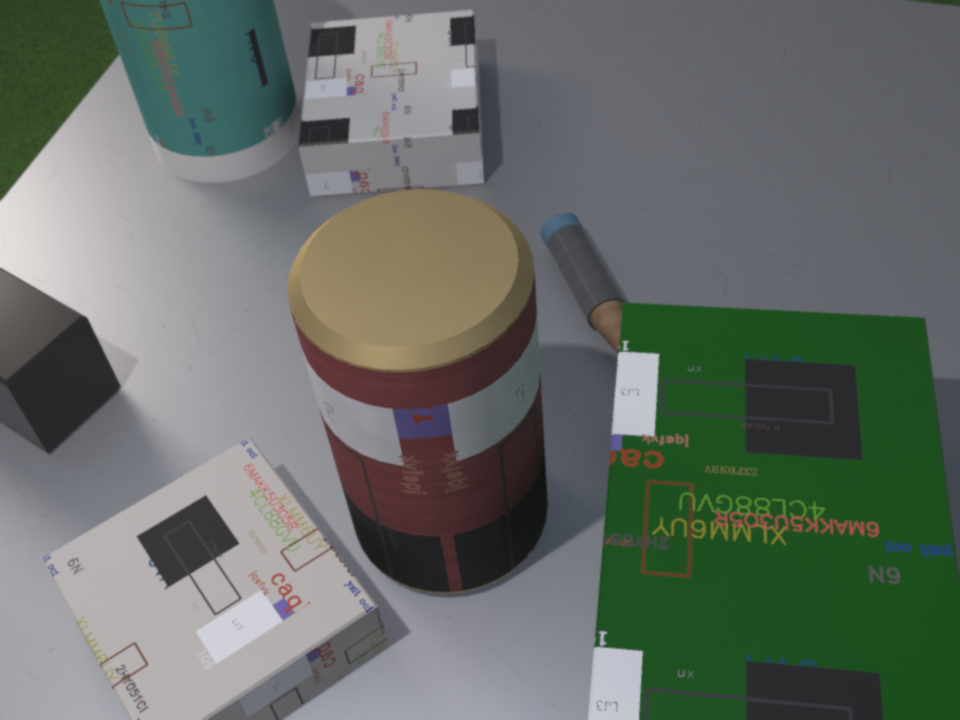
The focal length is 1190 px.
In this image, the depth of the box at <217, 597> is roughly 0.363 m.
Measured from the camera, the marker at <585, 275> is 0.453 m away.
The can at <428, 383> appears at a camera distance of 0.302 m.
From the look of it, the spot at <723, 414> is 0.359 m from the camera.
From the lens, the spot at <105, 135> is about 0.556 m away.
